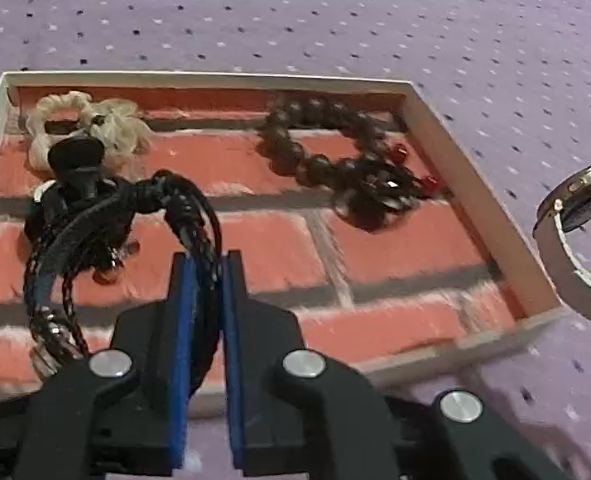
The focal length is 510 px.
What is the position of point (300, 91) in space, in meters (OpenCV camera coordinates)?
(0.005, -0.117, 0.393)

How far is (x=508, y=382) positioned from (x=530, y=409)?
0.022 m

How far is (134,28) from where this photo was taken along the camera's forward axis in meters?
0.444

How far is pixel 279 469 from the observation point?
0.241 feet

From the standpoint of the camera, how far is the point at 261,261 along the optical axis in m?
0.300

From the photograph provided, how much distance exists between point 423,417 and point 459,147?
328 mm

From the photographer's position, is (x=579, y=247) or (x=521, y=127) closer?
(x=579, y=247)

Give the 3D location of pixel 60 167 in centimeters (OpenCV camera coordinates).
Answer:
(-12.3, -3.5, 24.5)

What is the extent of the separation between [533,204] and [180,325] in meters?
0.386

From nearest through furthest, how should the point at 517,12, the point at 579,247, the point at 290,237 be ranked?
the point at 290,237 < the point at 579,247 < the point at 517,12

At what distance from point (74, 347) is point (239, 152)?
0.256 metres

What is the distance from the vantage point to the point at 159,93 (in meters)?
0.358

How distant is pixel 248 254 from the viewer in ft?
0.987

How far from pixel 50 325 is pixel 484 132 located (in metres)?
0.435

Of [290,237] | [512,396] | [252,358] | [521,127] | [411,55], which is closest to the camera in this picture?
[252,358]

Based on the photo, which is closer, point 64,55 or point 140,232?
point 140,232

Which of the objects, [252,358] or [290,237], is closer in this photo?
[252,358]

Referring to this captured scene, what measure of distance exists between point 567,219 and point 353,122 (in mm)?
221

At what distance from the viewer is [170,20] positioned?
0.469m

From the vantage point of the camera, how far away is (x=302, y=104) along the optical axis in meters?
0.394

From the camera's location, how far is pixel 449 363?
263 millimetres

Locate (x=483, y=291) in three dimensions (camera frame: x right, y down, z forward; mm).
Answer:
(125, 38, 323)

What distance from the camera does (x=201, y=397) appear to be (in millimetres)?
211
